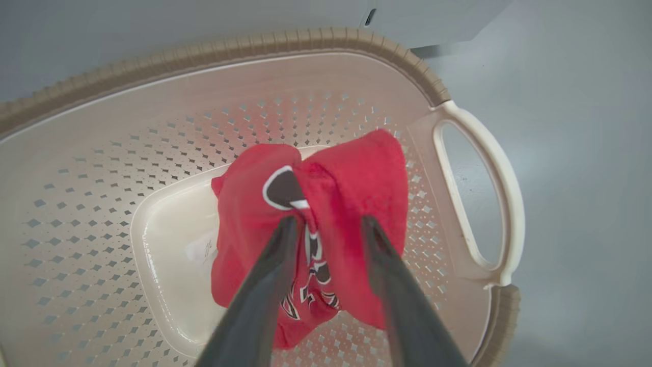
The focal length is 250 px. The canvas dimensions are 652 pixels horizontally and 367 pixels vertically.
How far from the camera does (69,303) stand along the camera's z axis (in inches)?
6.37

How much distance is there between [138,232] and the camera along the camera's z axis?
194mm

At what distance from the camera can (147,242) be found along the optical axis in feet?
0.649

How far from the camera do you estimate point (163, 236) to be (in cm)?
20.0

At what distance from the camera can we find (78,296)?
0.164 metres

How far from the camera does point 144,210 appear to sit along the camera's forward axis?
19.5 cm

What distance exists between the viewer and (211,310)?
209 millimetres

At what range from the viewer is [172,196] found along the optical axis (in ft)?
0.665

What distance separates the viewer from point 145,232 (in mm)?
197

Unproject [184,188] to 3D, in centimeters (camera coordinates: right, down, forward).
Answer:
(-11.7, -0.5, 20.4)
